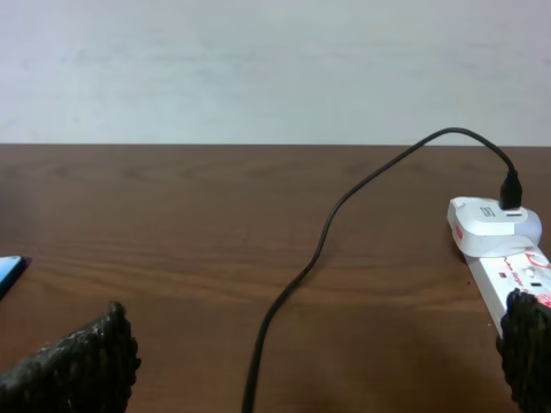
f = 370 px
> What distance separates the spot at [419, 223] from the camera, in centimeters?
about 40 cm
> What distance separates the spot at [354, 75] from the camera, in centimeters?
about 55 cm
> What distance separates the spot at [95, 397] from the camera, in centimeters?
about 9 cm
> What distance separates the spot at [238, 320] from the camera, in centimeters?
about 31 cm
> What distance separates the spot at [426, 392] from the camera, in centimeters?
about 24 cm
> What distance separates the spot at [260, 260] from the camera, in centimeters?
about 38 cm
